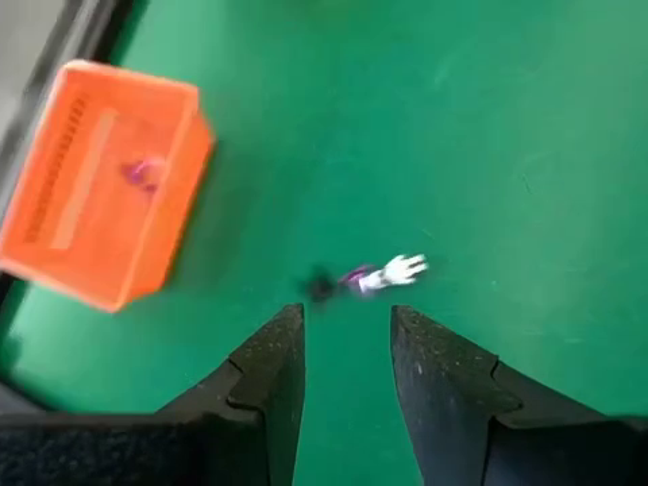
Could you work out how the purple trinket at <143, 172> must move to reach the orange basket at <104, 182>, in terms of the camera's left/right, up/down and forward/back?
Left by 0.034 meters, then down by 0.007 meters, then forward by 0.007 meters
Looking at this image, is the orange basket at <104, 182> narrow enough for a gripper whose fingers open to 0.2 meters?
Yep
